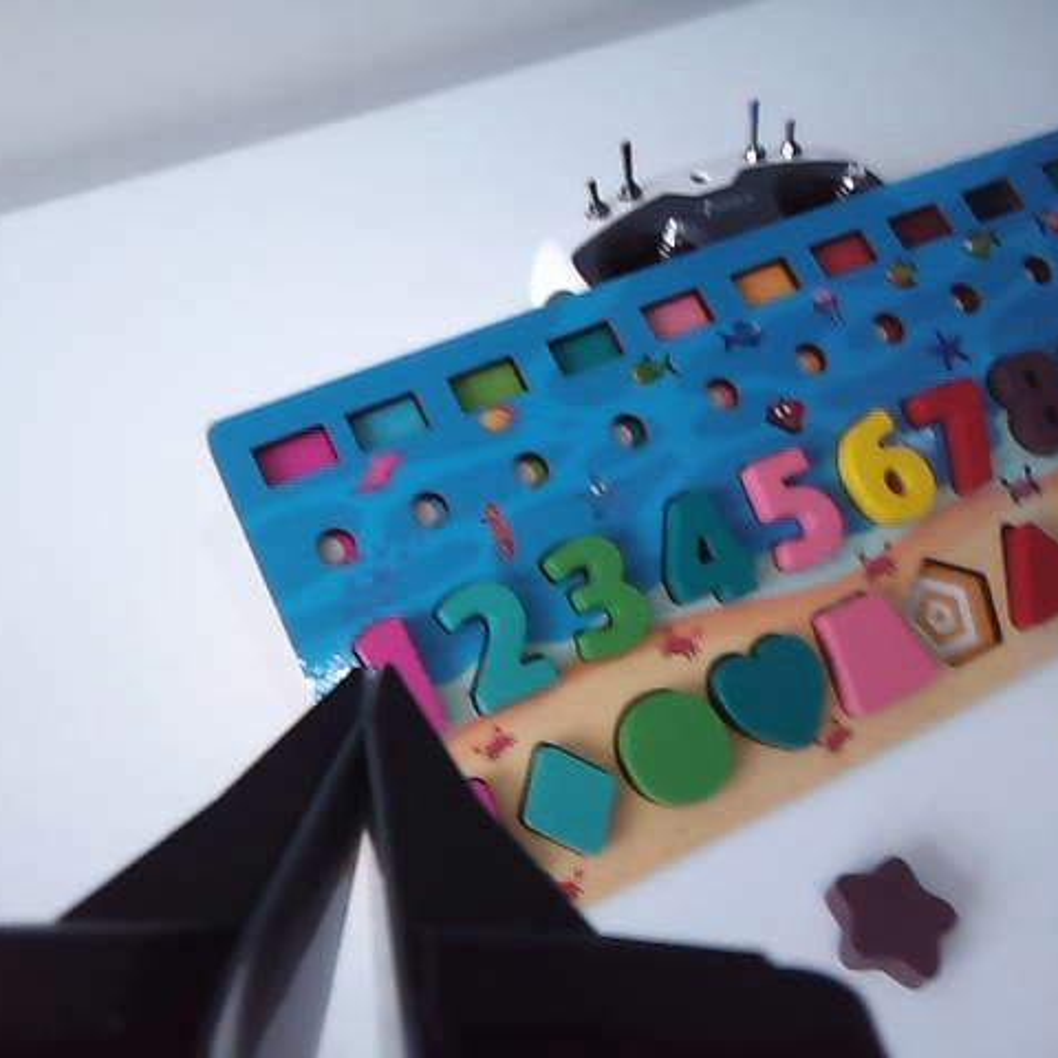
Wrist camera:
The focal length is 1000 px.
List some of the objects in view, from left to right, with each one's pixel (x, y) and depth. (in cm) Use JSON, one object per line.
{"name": "teal square block", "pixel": [569, 799], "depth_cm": 31.3}
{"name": "green circle block", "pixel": [673, 748], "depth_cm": 32.2}
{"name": "colorful number block", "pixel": [702, 556], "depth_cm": 35.1}
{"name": "teal heart block", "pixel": [772, 693], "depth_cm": 33.3}
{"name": "colorful number block", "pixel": [772, 492], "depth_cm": 35.5}
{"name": "pink trapezoid block", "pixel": [876, 660], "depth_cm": 33.8}
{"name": "dark brown star block", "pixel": [887, 920], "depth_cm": 30.0}

